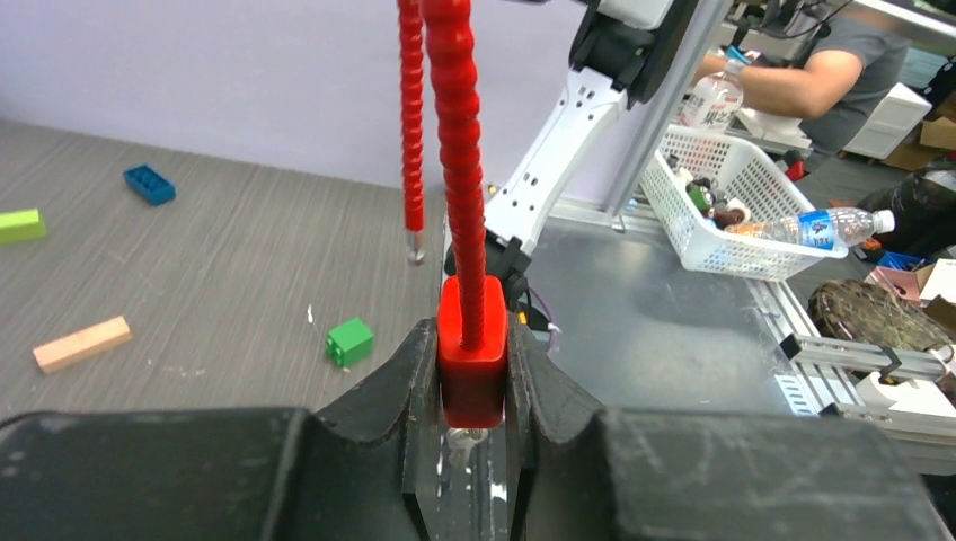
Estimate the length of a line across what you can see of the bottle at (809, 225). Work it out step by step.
Real span ~ 5.6 cm
Endpoints: (808, 211), (813, 247)
Apparent span = sqrt((813 - 808)**2 + (247 - 211)**2) = 36 px
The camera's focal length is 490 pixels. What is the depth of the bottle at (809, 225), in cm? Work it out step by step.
Distance from the camera = focal length * real span / apparent span = 490 * 5.6 / 36 = 76.2 cm
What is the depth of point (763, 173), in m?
0.919
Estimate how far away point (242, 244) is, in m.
0.632
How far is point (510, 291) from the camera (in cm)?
51.4
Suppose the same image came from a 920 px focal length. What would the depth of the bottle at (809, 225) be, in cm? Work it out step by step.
Distance from the camera = focal length * real span / apparent span = 920 * 5.6 / 36 = 143.1 cm
